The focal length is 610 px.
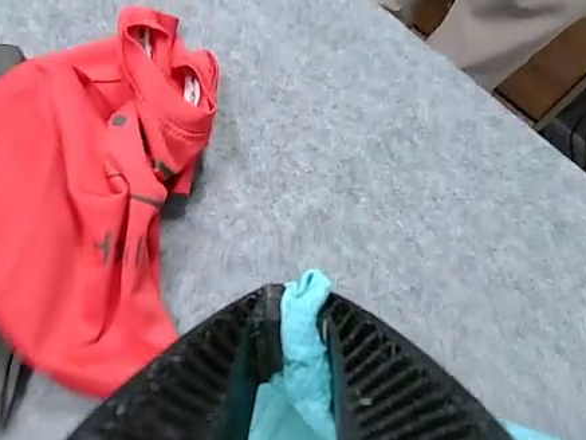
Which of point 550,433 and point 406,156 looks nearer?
point 550,433

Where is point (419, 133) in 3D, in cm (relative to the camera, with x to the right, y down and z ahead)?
(9.7, -6.6, 46.1)

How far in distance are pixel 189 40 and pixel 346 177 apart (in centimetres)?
15.6

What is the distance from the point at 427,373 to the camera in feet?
0.325

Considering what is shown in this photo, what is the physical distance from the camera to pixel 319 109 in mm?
452

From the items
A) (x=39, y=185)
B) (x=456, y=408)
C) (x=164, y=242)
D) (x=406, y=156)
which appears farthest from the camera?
(x=406, y=156)

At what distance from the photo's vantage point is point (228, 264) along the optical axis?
378mm

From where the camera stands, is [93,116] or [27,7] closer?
[93,116]

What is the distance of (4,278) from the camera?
305mm

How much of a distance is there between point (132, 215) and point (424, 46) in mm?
303

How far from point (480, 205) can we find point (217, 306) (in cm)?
20.8

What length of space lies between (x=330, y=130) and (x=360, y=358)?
0.349m

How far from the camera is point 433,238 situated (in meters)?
0.423

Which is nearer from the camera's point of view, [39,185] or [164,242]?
[39,185]

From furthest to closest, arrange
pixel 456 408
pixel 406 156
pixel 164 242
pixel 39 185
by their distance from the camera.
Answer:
pixel 406 156, pixel 164 242, pixel 39 185, pixel 456 408

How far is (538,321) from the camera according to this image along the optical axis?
41.2 cm

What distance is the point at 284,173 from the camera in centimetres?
42.0

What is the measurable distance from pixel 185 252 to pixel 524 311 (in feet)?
0.756

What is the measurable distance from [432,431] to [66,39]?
1.374ft

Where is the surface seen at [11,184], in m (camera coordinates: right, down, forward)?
(-0.141, -0.018, 0.313)

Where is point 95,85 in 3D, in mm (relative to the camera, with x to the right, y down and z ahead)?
(-114, -78, 356)

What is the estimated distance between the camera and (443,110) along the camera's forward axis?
47.8 cm

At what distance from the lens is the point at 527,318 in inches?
16.19
